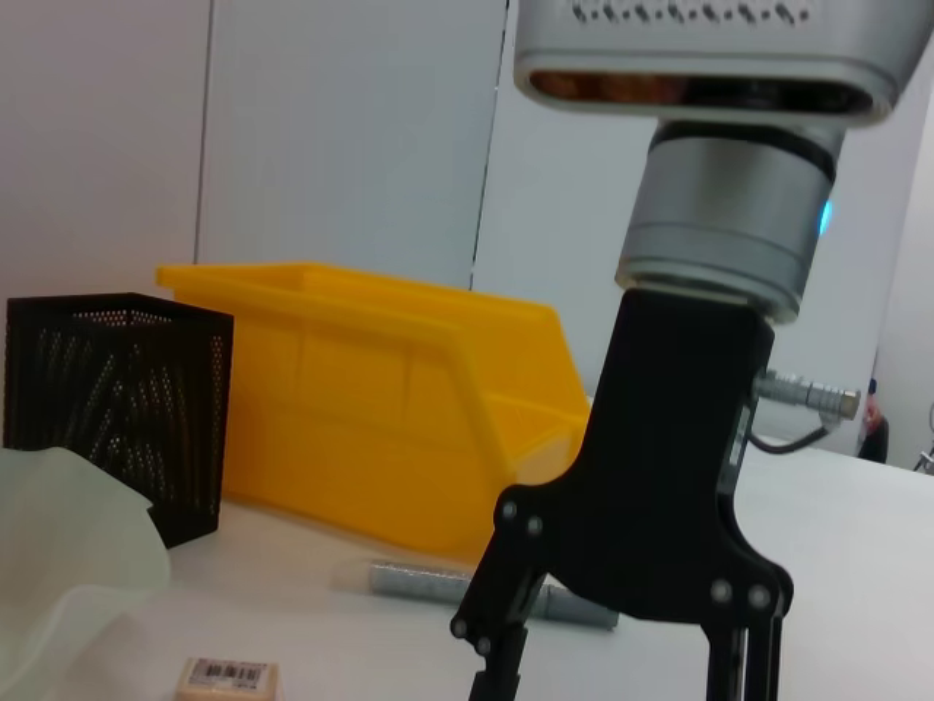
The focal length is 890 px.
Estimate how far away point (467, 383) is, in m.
0.42
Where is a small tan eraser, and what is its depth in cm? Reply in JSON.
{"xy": [226, 673], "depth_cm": 30.6}
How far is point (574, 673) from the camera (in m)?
0.36
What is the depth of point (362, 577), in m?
0.42
